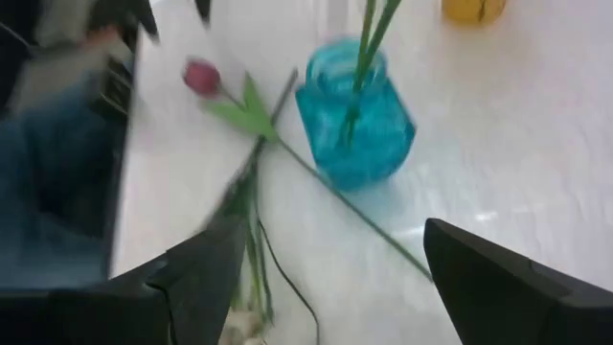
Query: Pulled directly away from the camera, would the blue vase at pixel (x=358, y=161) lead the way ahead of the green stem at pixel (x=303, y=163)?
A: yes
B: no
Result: B
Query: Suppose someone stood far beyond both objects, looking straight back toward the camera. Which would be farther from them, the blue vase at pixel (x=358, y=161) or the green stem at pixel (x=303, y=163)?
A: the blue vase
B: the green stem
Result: A
